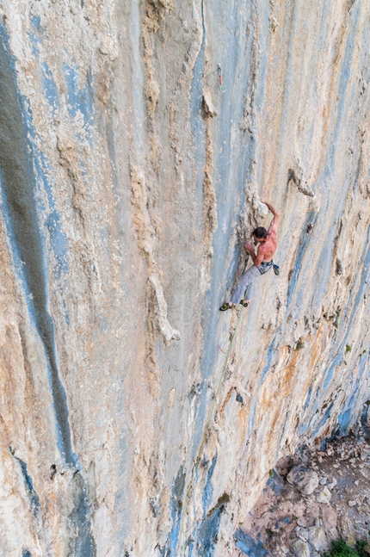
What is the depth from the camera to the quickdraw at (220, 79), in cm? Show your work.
Edges: (218, 63), (222, 92)
True size parallel to the image plane ~ 28.2 cm
Size in the image = sqrt((222 - 218)**2 + (92 - 63)**2) = 29 px
Focal length ~ 320 px
Depth = focal length * true size / size in the image = 320 * 28.2 / 29 = 311.2 cm
